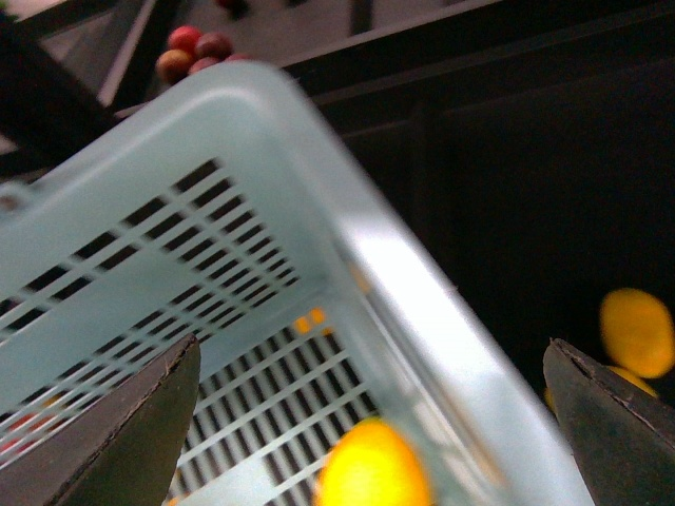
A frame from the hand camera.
Tell me which of pixel <525, 453> and the light aqua slotted plastic basket @ <159, 242> is more distant from the lens.
the light aqua slotted plastic basket @ <159, 242>
Looking at this photo, would you say pixel <123, 450> is nearer to the camera than pixel <361, 467>? Reply YES or NO.
YES
I'd like the distance from the camera to pixel <421, 464>. Use cm.
25.7 cm
the depth at pixel <266, 81>, in cm?
17.2 cm
